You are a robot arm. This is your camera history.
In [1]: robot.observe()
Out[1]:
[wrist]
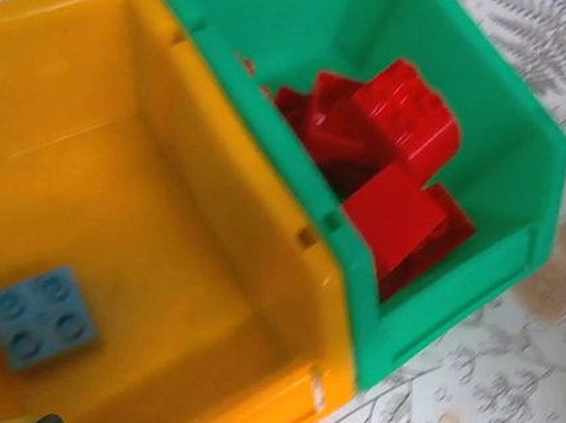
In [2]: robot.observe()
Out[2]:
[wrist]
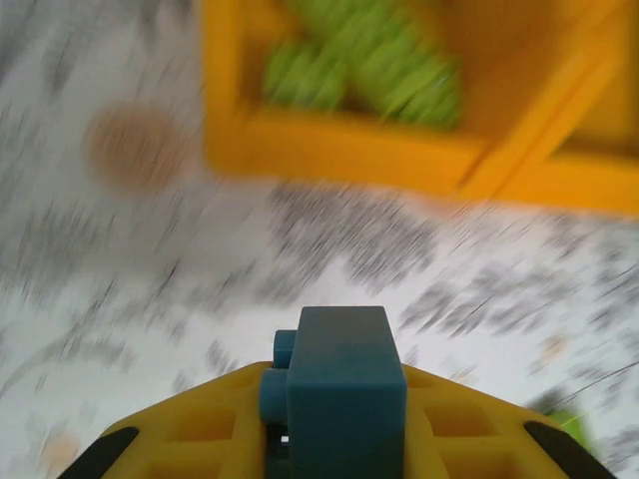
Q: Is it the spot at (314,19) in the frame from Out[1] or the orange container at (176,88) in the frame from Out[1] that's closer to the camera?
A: the orange container at (176,88) in the frame from Out[1]
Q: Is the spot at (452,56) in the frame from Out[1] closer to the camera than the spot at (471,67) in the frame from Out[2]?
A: no
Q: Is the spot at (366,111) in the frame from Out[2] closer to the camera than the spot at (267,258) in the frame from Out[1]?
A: yes
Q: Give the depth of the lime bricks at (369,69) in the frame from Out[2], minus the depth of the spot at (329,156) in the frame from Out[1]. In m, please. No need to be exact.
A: -0.08 meters
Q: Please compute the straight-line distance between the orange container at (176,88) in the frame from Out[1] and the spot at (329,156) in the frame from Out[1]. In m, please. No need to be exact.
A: about 0.07 meters
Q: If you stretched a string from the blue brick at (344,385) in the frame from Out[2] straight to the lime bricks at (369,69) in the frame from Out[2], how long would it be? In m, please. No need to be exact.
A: about 0.13 meters
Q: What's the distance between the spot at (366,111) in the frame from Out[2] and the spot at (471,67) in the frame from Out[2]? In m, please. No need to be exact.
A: about 0.05 meters
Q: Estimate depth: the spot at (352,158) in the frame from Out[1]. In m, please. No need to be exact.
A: about 0.23 meters
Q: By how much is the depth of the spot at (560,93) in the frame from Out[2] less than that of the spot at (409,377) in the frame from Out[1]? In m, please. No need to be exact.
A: 0.11 meters
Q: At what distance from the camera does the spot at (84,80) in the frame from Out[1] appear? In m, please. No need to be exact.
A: about 0.22 meters
